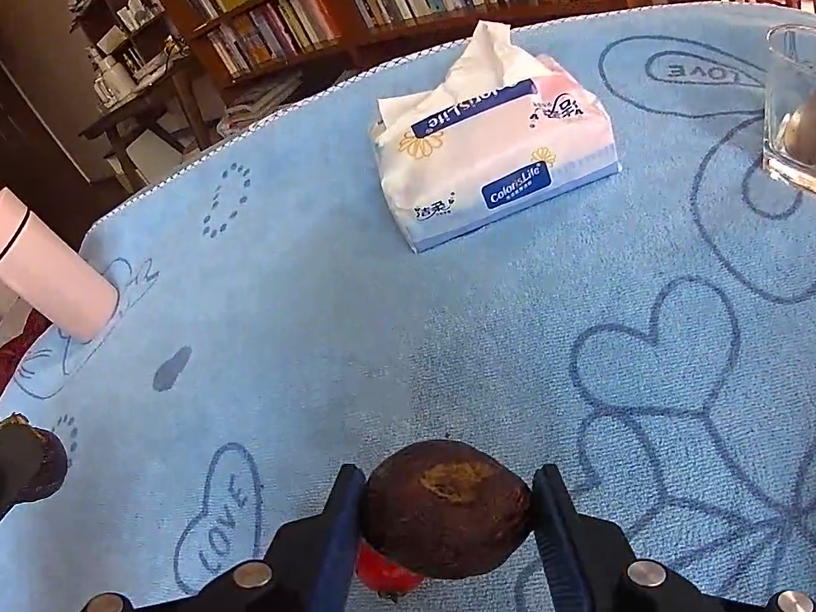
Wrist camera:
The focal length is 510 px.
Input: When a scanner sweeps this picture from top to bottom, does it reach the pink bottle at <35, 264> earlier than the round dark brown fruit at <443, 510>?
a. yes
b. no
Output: a.
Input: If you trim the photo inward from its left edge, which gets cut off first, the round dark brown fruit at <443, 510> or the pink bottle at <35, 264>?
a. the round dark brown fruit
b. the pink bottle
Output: b.
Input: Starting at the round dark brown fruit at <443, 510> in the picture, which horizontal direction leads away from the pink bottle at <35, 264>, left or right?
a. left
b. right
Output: b.
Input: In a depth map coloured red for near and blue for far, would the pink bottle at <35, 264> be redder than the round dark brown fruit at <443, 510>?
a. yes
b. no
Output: b.
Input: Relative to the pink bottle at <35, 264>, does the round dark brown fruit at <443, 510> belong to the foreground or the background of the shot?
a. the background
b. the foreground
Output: b.
